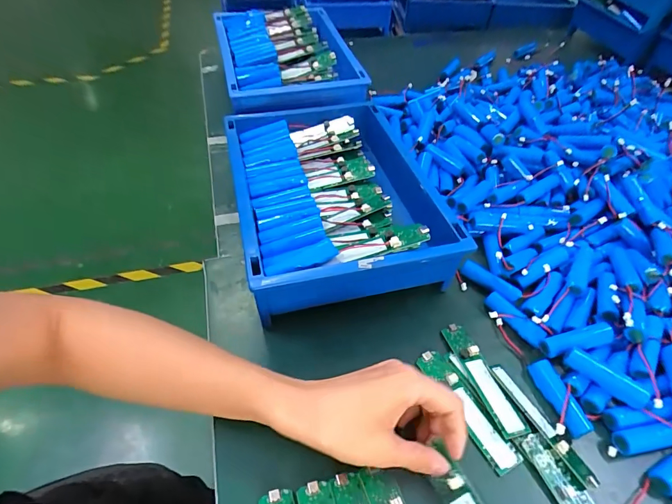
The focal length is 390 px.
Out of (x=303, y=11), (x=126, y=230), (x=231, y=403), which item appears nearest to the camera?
(x=231, y=403)

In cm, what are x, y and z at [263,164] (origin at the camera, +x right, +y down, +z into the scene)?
(-9.0, -10.8, 49.1)

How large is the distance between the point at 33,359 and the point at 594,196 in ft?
2.057

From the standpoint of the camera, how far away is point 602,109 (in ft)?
2.095

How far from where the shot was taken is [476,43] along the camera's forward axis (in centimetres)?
96.3

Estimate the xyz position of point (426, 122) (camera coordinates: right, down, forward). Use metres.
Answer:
(0.144, -0.204, 0.625)

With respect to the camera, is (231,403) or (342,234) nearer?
(231,403)

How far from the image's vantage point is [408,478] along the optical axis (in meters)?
0.313

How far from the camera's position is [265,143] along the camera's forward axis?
0.515 metres

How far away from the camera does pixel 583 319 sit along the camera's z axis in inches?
15.98

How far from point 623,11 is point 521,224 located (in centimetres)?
64.3

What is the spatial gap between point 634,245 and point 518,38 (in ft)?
2.377

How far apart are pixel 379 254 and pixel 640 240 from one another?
1.091 feet

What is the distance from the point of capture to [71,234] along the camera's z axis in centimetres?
186.3

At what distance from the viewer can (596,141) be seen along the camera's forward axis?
554mm

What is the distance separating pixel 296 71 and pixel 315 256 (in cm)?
37.7

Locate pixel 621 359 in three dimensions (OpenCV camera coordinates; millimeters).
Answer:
(270, 102, 367)

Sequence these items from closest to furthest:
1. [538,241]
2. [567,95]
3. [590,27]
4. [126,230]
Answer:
[538,241] → [567,95] → [590,27] → [126,230]

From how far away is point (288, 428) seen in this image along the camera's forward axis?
0.921ft

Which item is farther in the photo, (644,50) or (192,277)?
(192,277)

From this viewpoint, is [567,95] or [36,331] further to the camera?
[567,95]

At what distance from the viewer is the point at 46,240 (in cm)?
187.2

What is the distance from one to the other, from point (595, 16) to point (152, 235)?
1662mm
